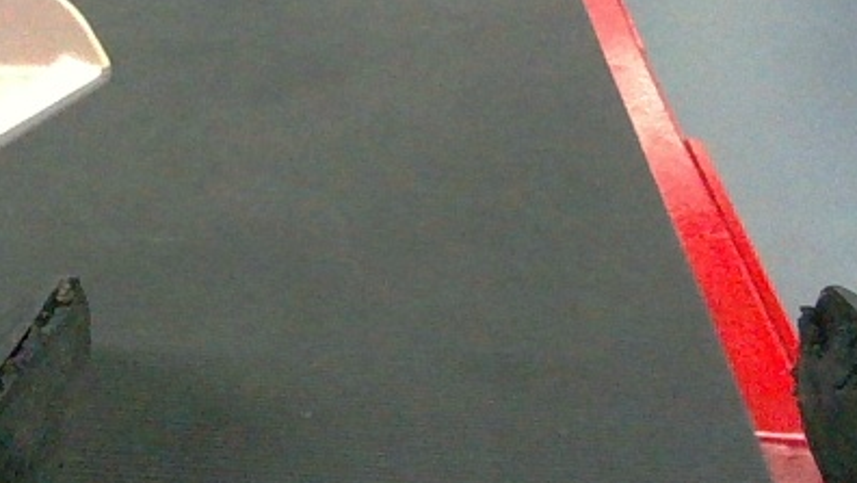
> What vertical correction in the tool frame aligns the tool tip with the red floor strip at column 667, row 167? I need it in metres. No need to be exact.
down 0.21 m
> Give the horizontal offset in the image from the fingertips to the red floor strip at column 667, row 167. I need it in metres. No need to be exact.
right 0.17 m
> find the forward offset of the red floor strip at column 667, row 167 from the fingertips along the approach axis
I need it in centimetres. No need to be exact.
approximately 36 cm
